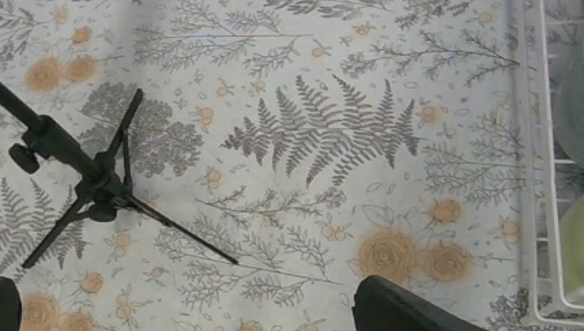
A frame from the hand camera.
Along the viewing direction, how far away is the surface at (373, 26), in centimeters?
From where the picture was taken, the surface at (373, 26) is about 53 cm away.
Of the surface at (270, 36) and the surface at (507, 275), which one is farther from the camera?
Between the surface at (507, 275) and the surface at (270, 36), the more distant from the lens is the surface at (270, 36).
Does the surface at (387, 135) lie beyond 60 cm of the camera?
no
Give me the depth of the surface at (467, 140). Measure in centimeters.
By my estimate, the surface at (467, 140) is 48 cm from the camera.
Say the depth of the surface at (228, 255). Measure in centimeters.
Seen from the camera, the surface at (228, 255) lies at a depth of 47 cm.
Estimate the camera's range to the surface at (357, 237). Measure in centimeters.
In this image, the depth of the surface at (357, 237) is roughly 46 cm.
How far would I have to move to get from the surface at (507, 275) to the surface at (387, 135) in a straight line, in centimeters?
The estimated distance from the surface at (387, 135) to the surface at (507, 275) is 14 cm.
